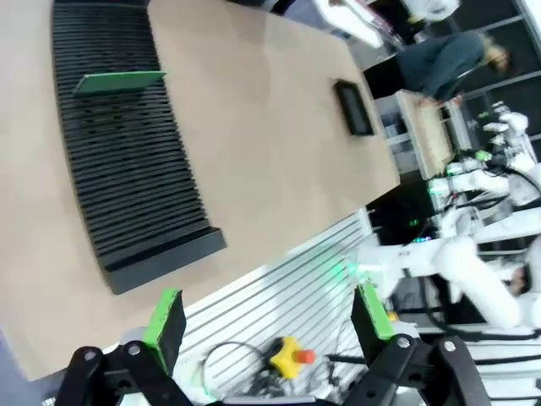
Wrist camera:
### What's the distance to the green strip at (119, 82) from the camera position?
35.6 cm

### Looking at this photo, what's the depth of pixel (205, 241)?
42.3 cm

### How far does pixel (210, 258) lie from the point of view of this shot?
47.5 cm

